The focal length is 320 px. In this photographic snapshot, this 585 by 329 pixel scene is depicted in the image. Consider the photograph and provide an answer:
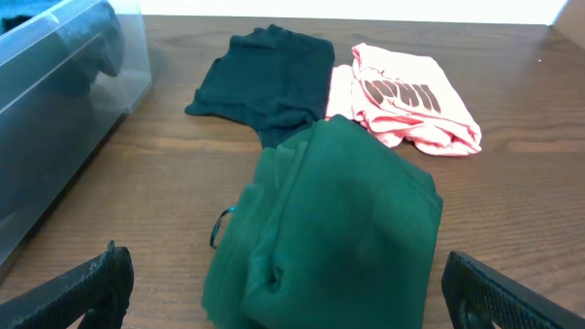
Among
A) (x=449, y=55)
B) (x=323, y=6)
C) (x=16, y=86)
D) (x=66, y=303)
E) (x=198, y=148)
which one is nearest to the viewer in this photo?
(x=66, y=303)

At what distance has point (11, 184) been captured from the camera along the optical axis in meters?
0.21

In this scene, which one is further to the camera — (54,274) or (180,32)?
(180,32)

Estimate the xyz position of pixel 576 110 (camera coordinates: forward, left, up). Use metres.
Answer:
(0.399, -0.359, 0.069)

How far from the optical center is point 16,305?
0.06 m

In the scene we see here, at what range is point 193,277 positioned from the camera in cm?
22.8

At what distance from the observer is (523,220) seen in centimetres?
27.8

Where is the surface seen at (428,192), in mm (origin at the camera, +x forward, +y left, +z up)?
(227, -97, -20)

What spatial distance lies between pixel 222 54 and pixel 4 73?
29.6cm

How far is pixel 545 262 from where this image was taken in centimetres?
25.1

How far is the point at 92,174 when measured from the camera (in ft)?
0.95

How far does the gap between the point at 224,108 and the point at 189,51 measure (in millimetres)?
165

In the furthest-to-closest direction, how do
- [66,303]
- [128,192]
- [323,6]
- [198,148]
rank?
[323,6] → [198,148] → [128,192] → [66,303]

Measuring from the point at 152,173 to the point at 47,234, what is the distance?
0.304 ft

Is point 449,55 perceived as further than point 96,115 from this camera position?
Yes

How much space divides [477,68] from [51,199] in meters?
0.54

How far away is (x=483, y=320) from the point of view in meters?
0.08

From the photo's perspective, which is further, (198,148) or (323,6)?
(323,6)

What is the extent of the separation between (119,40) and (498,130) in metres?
0.42

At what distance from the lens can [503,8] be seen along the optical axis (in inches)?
22.61

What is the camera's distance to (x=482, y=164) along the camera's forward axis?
0.32 meters

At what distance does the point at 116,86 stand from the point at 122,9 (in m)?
0.07

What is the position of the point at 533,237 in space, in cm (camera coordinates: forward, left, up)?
(26.7, -20.3, -6.1)
